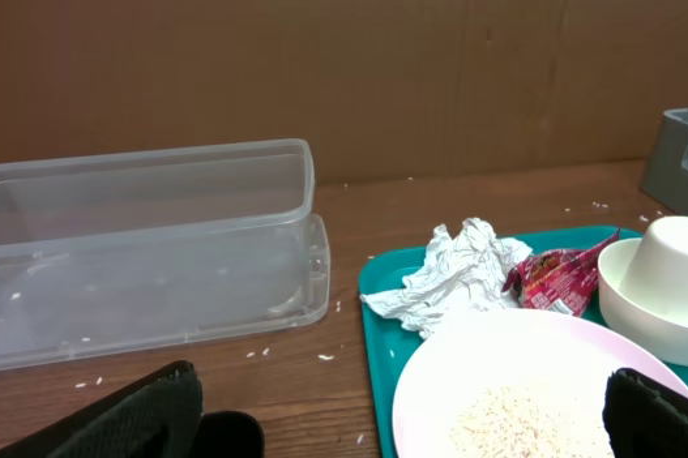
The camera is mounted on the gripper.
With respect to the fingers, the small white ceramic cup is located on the right.
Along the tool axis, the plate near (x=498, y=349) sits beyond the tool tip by 0.180 metres.
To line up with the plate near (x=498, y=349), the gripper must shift right.
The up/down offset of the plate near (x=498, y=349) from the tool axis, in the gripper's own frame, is 0.147 metres down.
